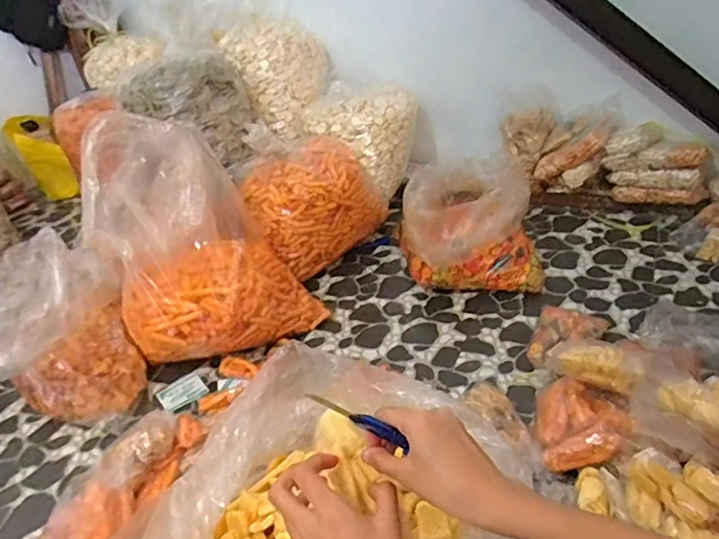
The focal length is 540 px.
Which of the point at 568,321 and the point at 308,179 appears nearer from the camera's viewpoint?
the point at 568,321

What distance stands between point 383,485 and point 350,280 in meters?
1.05

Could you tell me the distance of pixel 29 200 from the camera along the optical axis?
218.3 centimetres

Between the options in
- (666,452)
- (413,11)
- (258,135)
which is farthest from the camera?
(413,11)

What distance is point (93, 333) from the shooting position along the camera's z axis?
1271 millimetres

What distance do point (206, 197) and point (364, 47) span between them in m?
0.95

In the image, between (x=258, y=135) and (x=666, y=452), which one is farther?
(x=258, y=135)

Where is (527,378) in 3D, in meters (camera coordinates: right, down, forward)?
(0.345, 0.223, 1.048)

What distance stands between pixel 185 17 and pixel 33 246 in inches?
30.59

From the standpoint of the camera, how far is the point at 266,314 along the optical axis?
1.24 m

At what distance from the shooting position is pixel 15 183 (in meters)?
2.15

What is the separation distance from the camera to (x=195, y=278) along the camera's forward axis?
1.24m

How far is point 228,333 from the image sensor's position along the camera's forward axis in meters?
1.22

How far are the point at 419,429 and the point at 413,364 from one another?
0.78 meters

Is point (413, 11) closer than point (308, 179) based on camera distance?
No

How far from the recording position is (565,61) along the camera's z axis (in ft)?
4.71

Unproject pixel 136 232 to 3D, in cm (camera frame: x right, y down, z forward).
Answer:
(-45.1, -7.5, 120.4)

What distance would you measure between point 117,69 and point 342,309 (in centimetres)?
125.4

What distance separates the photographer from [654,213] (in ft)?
4.45

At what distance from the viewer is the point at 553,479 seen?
82.7 cm

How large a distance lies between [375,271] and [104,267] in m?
0.63

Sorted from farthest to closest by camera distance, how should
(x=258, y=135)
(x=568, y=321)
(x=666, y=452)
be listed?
(x=258, y=135) > (x=568, y=321) > (x=666, y=452)

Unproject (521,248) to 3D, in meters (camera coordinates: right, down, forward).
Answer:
(0.395, -0.051, 1.255)
